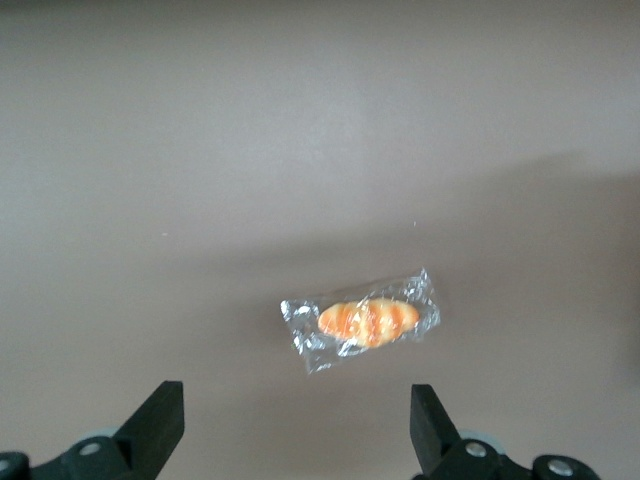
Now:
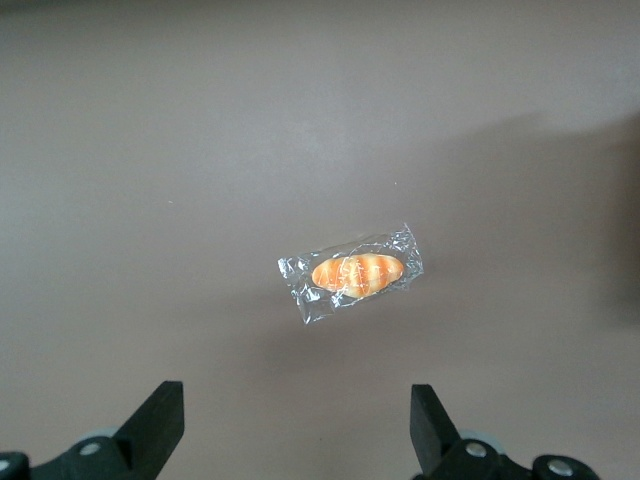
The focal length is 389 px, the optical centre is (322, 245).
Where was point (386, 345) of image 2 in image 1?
[394, 396]
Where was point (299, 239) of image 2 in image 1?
[305, 280]
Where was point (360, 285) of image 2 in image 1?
[371, 336]
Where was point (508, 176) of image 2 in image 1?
[538, 221]
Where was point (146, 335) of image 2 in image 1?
[133, 376]
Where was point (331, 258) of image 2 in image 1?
[340, 302]
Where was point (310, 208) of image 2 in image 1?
[319, 247]
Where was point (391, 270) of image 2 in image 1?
[405, 321]
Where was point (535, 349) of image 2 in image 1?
[553, 406]
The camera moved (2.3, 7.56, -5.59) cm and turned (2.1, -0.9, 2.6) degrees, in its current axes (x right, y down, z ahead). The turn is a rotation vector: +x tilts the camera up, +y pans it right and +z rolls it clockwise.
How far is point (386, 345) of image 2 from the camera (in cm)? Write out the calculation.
Same point in image 1: (394, 396)
Lens distortion: small
With the camera's turn undone = (394, 396) rotated by (-2.1, 0.9, -2.6) degrees = (409, 410)
Parallax in y = 410 - 345 = 65 px
Pixels from centre = 410 - 245 = 165 px
Depth = (focal length * move down - pixels from centre * move ahead) / parallax = (389 * 7.56 - 165 * (-5.59)) / 65 = (2940.84 - (-922.35)) / 65 = 3863.19 / 65 = 59.4 cm
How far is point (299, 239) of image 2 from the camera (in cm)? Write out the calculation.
Same point in image 1: (305, 280)
Lens distortion: small
With the camera's turn undone = (305, 280) rotated by (-2.1, 0.9, -2.6) degrees = (313, 295)
Parallax in y = 295 - 239 = 56 px
Pixels from centre = 295 - 245 = 50 px
Depth = (focal length * move down - pixels from centre * move ahead) / parallax = (389 * 7.56 - 50 * (-5.59)) / 56 = (2940.84 - (-279.5)) / 56 = 3220.34 / 56 = 57.5 cm
